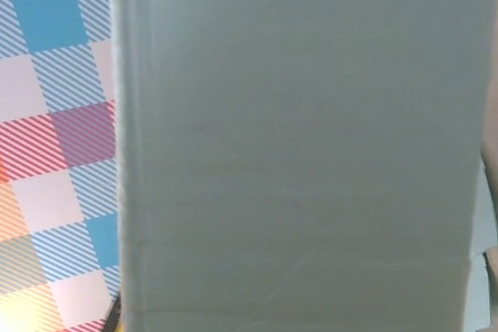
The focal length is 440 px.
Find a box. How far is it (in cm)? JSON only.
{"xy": [293, 220], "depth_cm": 5.2}
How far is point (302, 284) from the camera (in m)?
0.053
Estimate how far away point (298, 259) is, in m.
0.053
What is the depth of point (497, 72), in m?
0.222
